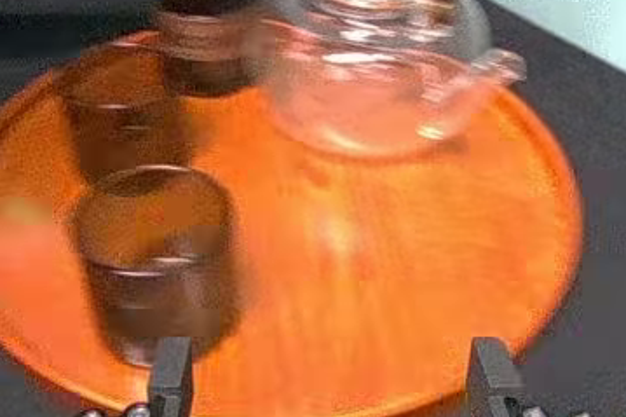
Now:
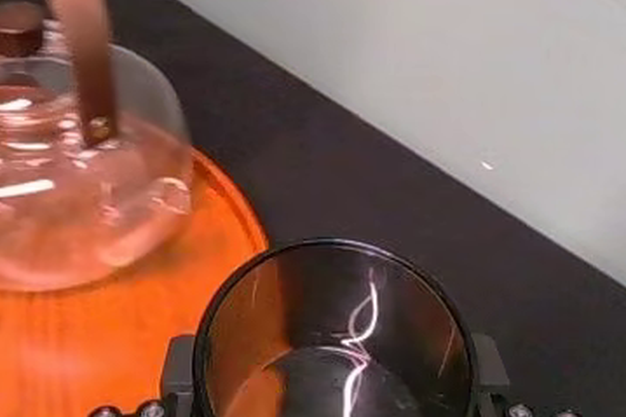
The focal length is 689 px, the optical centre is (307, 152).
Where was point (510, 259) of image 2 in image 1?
out of view
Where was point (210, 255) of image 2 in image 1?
[495, 150]
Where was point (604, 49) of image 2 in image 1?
out of view
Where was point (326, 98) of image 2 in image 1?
[578, 48]
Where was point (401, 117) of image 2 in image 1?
out of view
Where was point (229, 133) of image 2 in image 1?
hidden
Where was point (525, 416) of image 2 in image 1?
on the gripper
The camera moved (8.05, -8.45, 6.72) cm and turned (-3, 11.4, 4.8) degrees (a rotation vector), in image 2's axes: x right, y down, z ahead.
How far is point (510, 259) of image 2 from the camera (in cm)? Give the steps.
In image 1: out of view, so can't triangulate
Depth ≈ 38.8 cm
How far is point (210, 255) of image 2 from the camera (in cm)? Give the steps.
In image 1: (495, 150)
Lens distortion: small
With the camera's turn undone = (495, 150) rotated by (3, -11.4, -4.8) degrees = (352, 105)
Disparity in y = 105 − 255 = -150 px
Pixels from centre = 105 − 152 = -47 px
Depth = (focal length × move down − pixels from centre × move ahead) ÷ disparity = (689 × (-8.45) − (-47) × 6.72) ÷ (-150) = (-5822.05 − (-315.84)) ÷ (-150) = -5506.21 ÷ (-150) = 36.7 cm
